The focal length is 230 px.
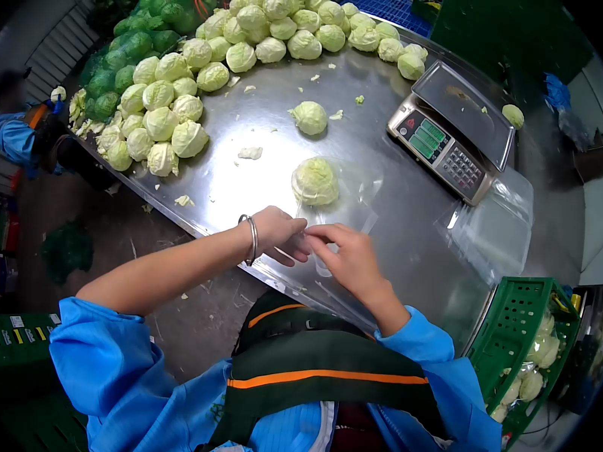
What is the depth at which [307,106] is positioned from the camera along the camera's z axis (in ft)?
1.754

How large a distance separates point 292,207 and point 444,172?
42.5cm

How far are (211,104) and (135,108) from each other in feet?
0.885

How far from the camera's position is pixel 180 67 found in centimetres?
52.7

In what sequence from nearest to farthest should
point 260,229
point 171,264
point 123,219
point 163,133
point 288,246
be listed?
point 171,264
point 260,229
point 288,246
point 163,133
point 123,219

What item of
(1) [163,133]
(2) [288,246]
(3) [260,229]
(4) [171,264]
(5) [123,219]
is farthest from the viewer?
(5) [123,219]

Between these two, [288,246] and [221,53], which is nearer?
[288,246]

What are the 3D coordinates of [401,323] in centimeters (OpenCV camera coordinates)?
(13.8, 13.3, 27.9)

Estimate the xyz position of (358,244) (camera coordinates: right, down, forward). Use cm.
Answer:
(7.0, 2.2, 27.8)

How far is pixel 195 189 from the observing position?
0.598m

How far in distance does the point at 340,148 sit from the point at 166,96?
1.737ft

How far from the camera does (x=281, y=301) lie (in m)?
0.548

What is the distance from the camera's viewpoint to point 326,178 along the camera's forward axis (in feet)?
1.597

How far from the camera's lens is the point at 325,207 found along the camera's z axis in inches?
21.28

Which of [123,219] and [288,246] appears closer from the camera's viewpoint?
[288,246]

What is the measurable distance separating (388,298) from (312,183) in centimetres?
29.4

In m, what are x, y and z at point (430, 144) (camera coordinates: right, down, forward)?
(0.355, -0.220, 0.534)

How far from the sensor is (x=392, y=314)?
27.6 cm

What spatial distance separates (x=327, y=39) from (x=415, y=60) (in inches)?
11.93

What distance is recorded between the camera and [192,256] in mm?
214

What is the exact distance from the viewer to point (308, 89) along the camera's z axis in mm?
635

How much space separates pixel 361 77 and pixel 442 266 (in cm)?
64.0

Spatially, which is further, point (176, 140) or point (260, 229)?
point (176, 140)
